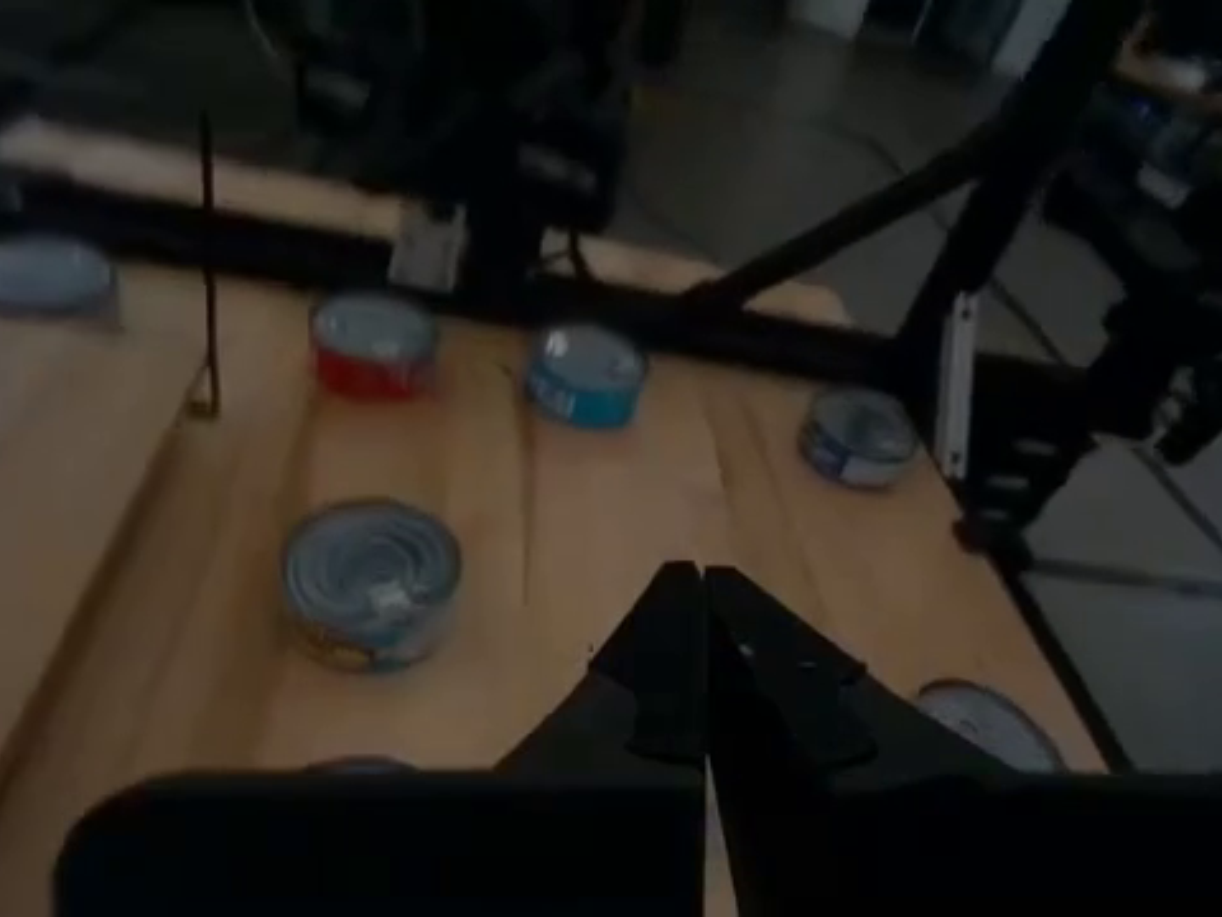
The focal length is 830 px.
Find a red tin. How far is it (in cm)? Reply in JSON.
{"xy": [372, 345], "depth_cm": 53.2}
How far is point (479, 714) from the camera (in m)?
0.385
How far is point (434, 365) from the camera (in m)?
0.564
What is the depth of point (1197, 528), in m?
2.386
